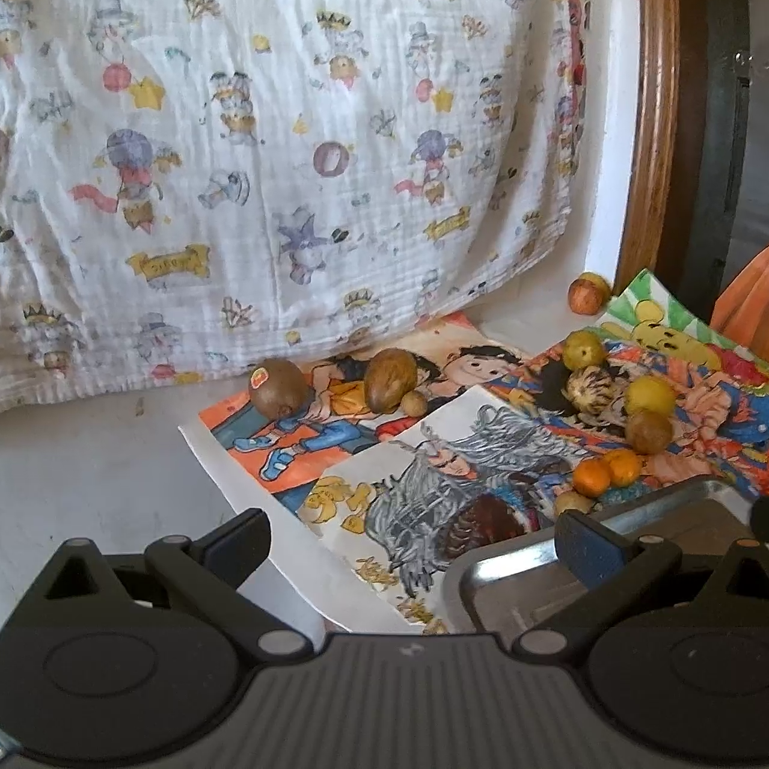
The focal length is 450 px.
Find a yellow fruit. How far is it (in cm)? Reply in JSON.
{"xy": [650, 392], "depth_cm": 43.0}
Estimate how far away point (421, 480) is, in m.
0.361
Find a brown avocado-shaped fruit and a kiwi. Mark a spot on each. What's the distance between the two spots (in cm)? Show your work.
Brown avocado-shaped fruit: pixel (390, 374), depth ~ 43.1 cm
Kiwi: pixel (280, 390), depth ~ 40.0 cm
Gap in the image plane ~ 10.2 cm
Depth gap = 43.1 - 40.0 = 3.1 cm
Total distance = sqrt(gap in the image plane**2 + depth gap**2) = sqrt(10.2**2 + 3.1**2) = 10.7 cm
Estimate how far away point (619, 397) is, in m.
0.503
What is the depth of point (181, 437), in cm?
38.8
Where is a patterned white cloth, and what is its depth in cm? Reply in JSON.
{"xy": [173, 186], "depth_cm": 29.2}
